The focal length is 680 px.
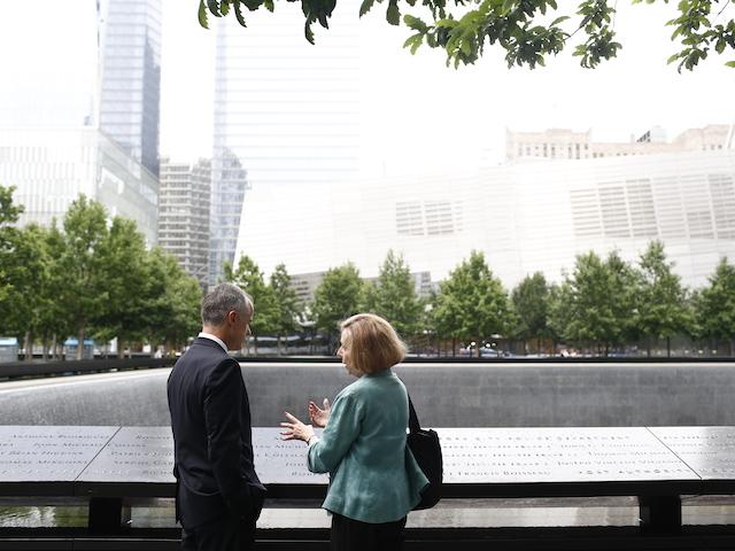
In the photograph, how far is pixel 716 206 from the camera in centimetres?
7275

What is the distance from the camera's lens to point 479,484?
14.0ft

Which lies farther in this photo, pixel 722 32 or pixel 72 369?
pixel 72 369

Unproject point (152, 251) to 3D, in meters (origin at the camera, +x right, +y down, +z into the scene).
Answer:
(-14.63, -1.60, 46.60)

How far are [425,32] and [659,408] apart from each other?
61.1ft

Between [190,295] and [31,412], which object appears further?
[190,295]

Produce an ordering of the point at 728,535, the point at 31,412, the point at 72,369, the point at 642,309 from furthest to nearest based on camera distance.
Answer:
the point at 642,309, the point at 72,369, the point at 31,412, the point at 728,535

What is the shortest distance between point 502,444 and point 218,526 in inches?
93.0

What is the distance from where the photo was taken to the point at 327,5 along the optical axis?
303 cm

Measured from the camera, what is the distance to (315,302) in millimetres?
57198

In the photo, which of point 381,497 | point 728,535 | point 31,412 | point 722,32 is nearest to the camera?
point 381,497

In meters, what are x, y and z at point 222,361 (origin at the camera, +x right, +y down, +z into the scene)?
(-0.66, 0.39, 3.13)

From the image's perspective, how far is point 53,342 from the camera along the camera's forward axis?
5155 centimetres

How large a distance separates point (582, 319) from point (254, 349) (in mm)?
33994

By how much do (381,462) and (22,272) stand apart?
31.5 metres

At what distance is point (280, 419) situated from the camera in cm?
2223

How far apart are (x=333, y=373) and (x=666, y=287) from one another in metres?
36.0

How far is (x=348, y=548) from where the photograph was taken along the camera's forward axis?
3062mm

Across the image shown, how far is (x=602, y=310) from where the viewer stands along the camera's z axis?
5005 cm

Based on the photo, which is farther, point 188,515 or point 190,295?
point 190,295

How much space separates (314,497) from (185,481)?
46.4 inches

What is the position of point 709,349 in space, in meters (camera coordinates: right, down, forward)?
(31.10, 6.75, 61.66)

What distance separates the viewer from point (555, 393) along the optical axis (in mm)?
20432
